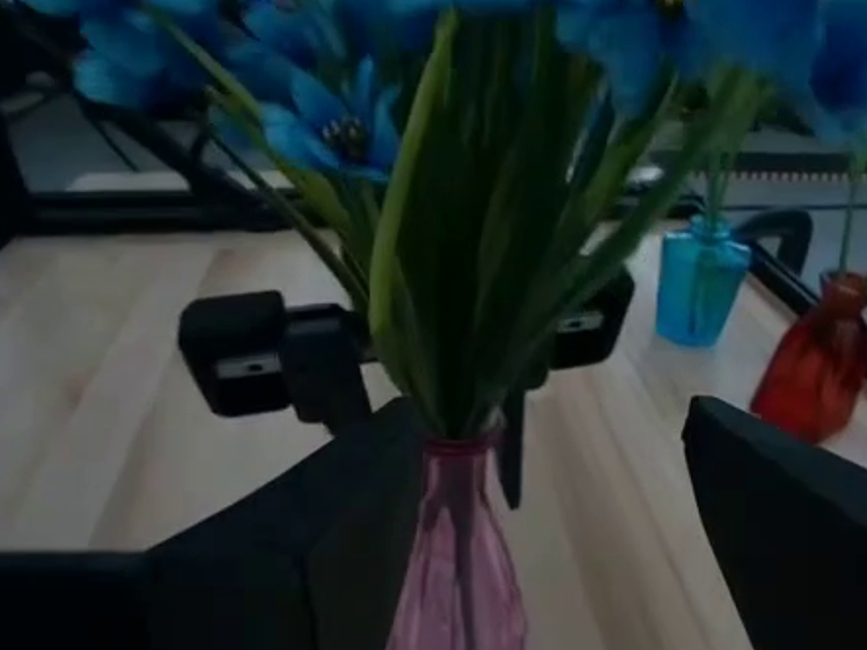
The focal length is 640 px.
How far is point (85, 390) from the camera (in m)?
0.424
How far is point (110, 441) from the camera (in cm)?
38.5
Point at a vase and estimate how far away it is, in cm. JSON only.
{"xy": [811, 386], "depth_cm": 41.4}
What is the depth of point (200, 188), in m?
0.625
